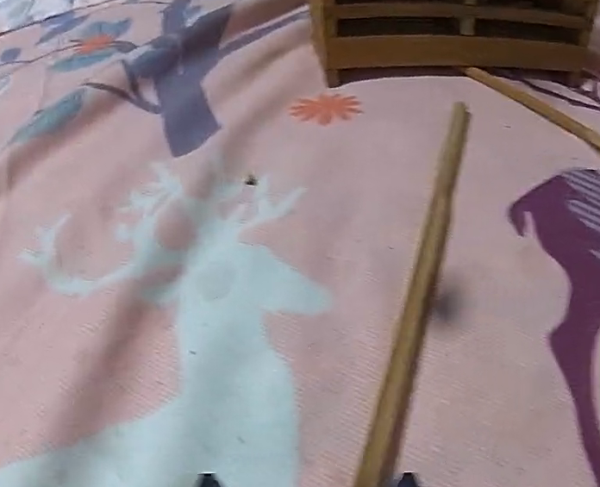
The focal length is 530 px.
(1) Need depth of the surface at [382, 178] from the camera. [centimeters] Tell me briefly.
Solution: The surface at [382, 178] lies at roughly 19.3 centimeters from the camera.
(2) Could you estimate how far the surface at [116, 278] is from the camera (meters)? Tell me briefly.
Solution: Measured from the camera, the surface at [116, 278] is 0.165 meters away.
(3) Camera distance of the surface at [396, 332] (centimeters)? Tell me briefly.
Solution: From the viewpoint of this photo, the surface at [396, 332] is 14.7 centimeters away.
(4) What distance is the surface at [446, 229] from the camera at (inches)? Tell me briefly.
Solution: From where the picture was taken, the surface at [446, 229] is about 6.8 inches away.
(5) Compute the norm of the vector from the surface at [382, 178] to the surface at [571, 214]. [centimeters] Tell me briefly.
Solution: The estimated distance from the surface at [571, 214] to the surface at [382, 178] is 7.2 centimeters.
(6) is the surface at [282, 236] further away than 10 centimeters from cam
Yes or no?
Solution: Yes
